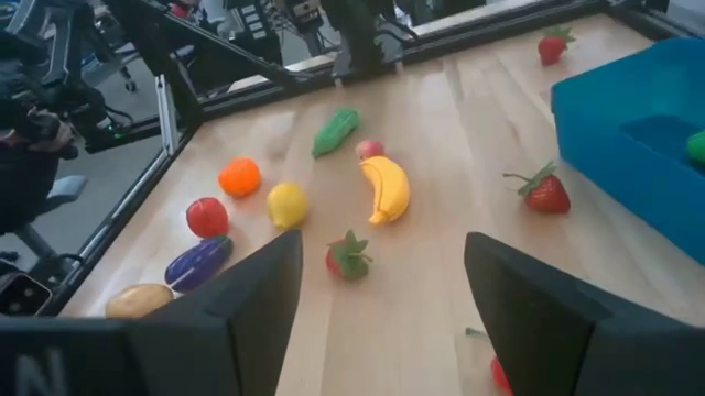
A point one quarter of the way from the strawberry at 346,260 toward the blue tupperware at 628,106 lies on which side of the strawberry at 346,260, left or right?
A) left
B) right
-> B
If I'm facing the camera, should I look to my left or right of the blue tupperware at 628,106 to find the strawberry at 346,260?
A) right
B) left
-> A
